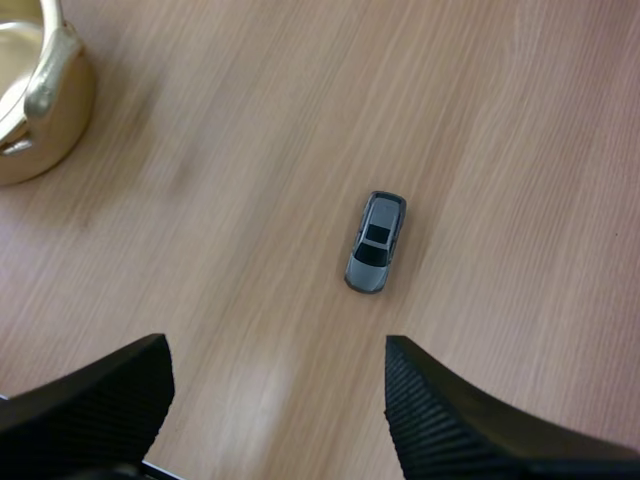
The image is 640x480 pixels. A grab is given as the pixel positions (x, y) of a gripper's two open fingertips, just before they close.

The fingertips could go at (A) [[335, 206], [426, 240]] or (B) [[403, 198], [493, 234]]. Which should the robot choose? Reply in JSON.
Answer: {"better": "A", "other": "finger_hits_object"}

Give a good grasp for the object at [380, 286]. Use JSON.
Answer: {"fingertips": [[339, 233], [409, 254]]}

